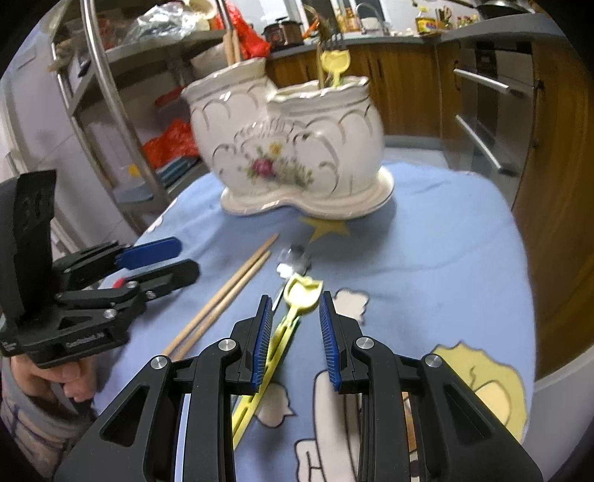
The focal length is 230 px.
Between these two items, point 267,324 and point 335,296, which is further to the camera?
point 335,296

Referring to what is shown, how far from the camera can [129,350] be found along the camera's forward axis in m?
0.150

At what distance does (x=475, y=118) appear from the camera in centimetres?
54.8

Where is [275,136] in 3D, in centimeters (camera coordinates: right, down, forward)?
(-1.7, -8.2, 15.8)

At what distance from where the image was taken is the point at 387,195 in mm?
181

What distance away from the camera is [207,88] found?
0.453 ft

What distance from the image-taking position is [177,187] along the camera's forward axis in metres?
0.539

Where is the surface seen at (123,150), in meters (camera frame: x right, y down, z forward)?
(-0.667, -0.363, 0.630)

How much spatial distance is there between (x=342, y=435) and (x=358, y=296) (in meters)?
0.091

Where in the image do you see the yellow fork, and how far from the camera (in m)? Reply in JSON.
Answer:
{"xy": [293, 307], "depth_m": 0.150}

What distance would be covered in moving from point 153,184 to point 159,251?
1.347 ft

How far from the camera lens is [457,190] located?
194 mm

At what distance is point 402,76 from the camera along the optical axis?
0.992 meters

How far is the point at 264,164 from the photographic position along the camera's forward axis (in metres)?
0.181

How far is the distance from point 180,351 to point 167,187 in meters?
0.527

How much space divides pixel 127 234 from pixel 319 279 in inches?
34.40

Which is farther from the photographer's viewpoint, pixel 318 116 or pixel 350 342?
pixel 318 116

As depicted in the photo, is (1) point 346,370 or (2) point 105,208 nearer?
(1) point 346,370
